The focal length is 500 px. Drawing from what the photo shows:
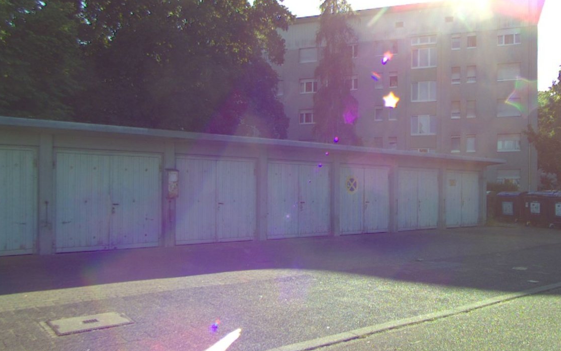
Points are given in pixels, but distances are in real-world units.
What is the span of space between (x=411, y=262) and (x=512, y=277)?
194 cm

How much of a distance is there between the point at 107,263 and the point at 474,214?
618 inches

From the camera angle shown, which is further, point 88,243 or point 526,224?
point 526,224

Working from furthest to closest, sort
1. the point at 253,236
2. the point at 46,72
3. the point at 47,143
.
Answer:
the point at 46,72
the point at 253,236
the point at 47,143

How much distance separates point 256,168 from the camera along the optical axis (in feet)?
47.3

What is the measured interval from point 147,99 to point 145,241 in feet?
48.5

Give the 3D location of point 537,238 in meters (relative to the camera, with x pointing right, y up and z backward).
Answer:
(8.03, -1.87, -15.30)

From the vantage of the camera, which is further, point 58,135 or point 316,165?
point 316,165

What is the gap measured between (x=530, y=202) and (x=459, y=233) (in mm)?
6132

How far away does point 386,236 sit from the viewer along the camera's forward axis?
1563cm

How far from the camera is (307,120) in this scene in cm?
4498

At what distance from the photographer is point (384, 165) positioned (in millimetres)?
17548

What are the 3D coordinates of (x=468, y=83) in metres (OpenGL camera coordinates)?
(15.03, 7.06, -39.47)

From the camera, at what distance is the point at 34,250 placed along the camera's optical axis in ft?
36.2

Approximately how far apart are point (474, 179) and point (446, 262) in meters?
11.5

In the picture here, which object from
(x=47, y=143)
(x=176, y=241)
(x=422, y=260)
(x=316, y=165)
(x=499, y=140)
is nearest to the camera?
(x=422, y=260)

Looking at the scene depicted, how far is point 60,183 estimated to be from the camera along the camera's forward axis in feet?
37.4

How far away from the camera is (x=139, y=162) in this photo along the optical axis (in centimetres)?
1244

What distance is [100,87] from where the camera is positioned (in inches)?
947

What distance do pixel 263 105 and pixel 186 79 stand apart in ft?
23.4

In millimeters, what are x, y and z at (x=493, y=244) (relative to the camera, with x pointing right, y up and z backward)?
(5871, -1814, -13551)

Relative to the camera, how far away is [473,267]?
9.75 metres

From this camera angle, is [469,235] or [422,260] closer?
[422,260]
